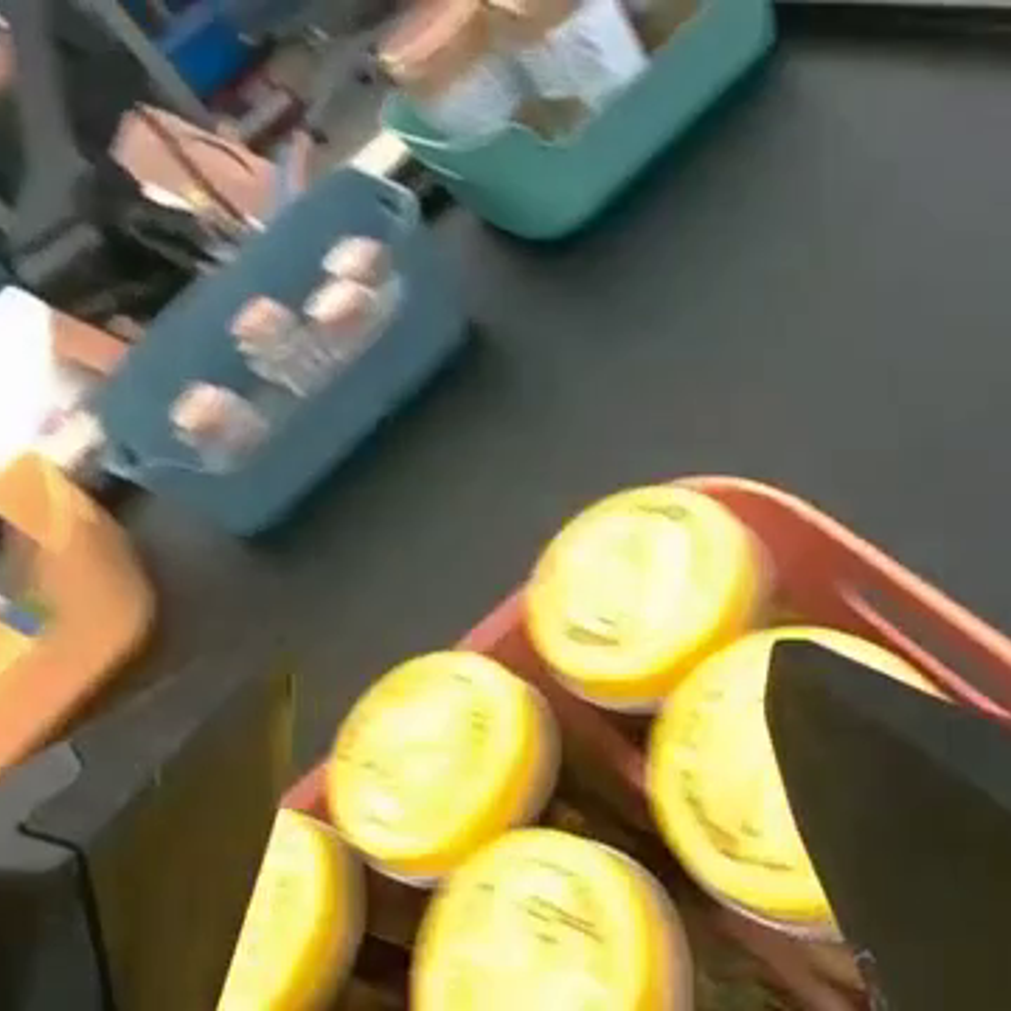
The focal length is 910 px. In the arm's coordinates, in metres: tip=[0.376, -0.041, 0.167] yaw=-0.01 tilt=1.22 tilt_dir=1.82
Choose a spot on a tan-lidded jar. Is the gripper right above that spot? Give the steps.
Tan-lidded jar: at (445, 68)
Going straight down, the gripper lands at: (741, 844)
Gap right in the image ≈ -0.061 m
Gap up in the image ≈ 0.431 m
Image right, in the arm's axes = (cos(yaw), sin(yaw)) = (cos(-0.01), sin(-0.01)) = (1.000, -0.010)
Image up, in the arm's axes = (-sin(yaw), cos(yaw)) = (0.010, 1.000)
Move = gap right · image right + gap up · image up = -0.061 · (1.000, -0.010) + 0.431 · (0.010, 1.000) = (-0.057, 0.432) m
Target = tip + move = (0.376, -0.041) + (-0.057, 0.432) = (0.319, 0.391) m
Distance to move = √((-0.057)² + 0.432²) = 0.436 m
Lined up (within 0.02 m)? 0.436 ≥ 0.02, so no
